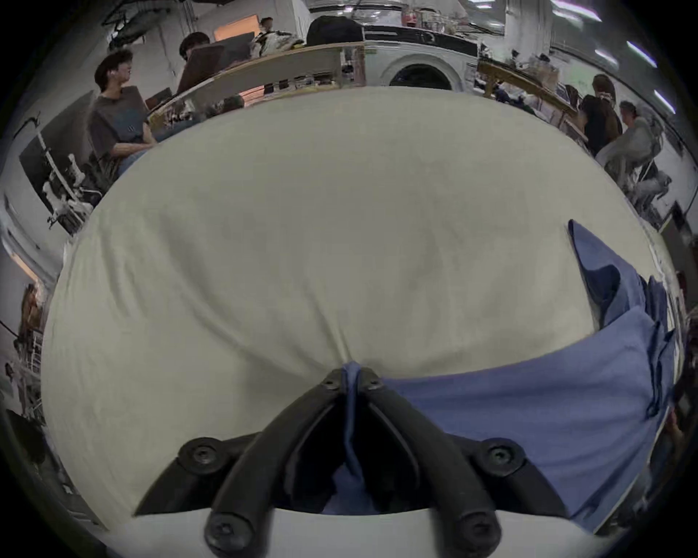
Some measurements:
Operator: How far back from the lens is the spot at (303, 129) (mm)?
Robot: Approximately 248 mm.
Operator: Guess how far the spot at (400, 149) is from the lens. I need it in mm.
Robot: Roughly 195 mm from the viewpoint.
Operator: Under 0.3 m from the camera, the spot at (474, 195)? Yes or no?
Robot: Yes.
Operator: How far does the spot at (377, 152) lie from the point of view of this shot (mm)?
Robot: About 191 mm from the camera.
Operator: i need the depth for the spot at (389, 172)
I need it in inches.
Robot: Maybe 6.7 in.
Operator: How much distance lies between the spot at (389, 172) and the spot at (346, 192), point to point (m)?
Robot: I'd say 0.048 m.
